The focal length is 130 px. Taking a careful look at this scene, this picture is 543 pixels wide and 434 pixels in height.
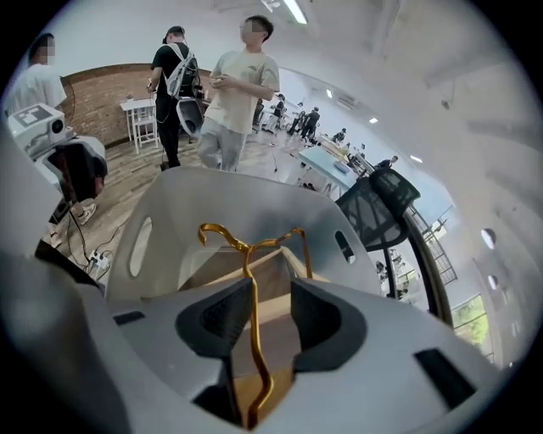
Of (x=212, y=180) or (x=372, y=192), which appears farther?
(x=372, y=192)

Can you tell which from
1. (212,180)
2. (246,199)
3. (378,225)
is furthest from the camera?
(378,225)

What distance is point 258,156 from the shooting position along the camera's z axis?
2791 millimetres

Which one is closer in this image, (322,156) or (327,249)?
(327,249)

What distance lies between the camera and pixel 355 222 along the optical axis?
69.1 cm

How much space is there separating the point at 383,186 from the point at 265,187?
0.750 meters

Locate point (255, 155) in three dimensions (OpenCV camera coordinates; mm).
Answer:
(-346, -1349, 2757)

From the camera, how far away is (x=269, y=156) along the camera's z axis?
118.22 inches

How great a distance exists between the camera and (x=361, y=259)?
0.226m

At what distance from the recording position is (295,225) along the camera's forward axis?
333 millimetres

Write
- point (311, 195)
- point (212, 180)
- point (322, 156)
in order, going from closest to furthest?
1. point (212, 180)
2. point (311, 195)
3. point (322, 156)

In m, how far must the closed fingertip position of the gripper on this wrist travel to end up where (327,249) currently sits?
0.252

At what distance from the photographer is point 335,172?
4.575ft

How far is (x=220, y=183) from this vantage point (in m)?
0.219

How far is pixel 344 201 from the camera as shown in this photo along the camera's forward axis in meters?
0.841

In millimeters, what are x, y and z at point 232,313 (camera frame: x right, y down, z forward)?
(-27, 71, 76)

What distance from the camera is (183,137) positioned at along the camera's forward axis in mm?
2182

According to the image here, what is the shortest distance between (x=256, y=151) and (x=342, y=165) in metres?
2.116

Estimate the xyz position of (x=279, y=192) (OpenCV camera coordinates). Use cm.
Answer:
(1.9, -4.8, 27.7)

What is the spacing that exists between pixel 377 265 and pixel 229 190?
607.1 centimetres

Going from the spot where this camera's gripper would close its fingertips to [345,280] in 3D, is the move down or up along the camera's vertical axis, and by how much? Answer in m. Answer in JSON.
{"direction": "down", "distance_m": 0.089}

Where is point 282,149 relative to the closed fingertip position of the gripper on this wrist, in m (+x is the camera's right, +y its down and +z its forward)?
(0.353, -2.067, 3.597)

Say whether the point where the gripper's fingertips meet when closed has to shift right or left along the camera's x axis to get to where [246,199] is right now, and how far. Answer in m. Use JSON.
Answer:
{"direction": "left", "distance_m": 0.043}

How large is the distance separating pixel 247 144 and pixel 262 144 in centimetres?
57.7

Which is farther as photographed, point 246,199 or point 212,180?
point 246,199

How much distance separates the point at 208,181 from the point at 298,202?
20.3cm

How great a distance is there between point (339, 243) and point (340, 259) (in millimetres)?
41
